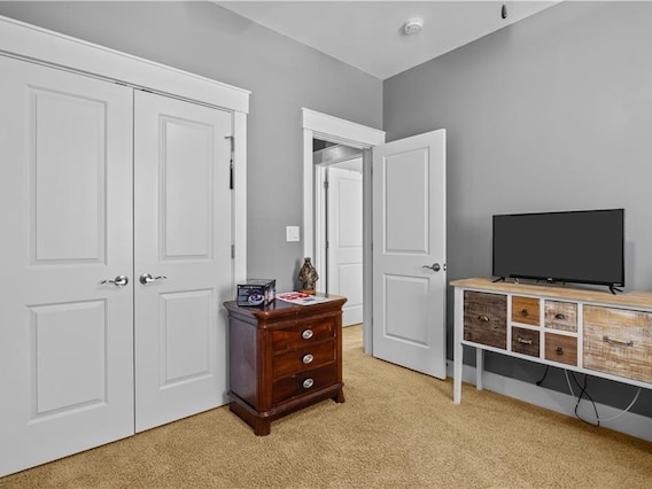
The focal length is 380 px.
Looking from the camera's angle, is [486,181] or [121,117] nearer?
[121,117]

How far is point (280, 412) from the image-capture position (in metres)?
2.29

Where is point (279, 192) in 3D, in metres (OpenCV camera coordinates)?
(-0.36, -0.41, 2.94)

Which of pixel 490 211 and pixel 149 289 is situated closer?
pixel 149 289

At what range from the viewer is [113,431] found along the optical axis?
2170 millimetres

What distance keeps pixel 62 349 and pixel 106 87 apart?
1.45 m

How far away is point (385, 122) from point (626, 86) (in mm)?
1956

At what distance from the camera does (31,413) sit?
194cm

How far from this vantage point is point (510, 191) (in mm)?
2822

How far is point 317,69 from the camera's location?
3200mm

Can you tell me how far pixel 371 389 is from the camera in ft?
9.52

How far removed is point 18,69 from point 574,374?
12.0ft

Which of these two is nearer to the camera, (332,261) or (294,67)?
(294,67)

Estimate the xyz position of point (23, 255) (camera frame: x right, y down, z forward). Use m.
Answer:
(-1.52, 0.05, 1.91)

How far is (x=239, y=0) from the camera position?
2.55 metres

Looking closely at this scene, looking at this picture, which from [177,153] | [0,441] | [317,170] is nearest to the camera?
[0,441]

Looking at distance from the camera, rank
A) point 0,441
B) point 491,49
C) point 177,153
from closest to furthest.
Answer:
1. point 0,441
2. point 177,153
3. point 491,49

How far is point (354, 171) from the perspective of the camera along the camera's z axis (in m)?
4.98

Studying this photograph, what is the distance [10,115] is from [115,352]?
1.34 meters

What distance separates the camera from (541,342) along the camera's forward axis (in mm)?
2195

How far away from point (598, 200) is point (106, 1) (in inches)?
126

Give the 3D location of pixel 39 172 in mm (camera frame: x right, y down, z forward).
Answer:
(-1465, -368, 1948)

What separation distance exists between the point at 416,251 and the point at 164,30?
2431mm
